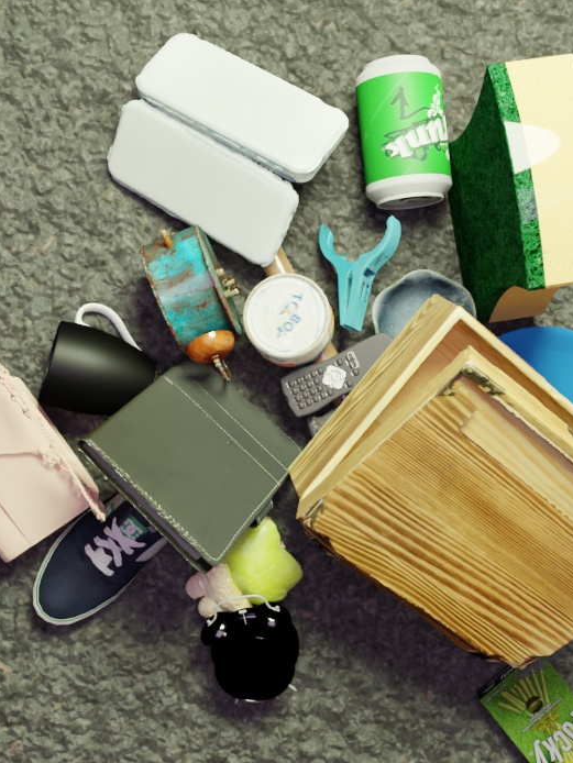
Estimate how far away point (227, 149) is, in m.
0.954
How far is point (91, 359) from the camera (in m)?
0.958
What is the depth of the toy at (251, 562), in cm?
101.9
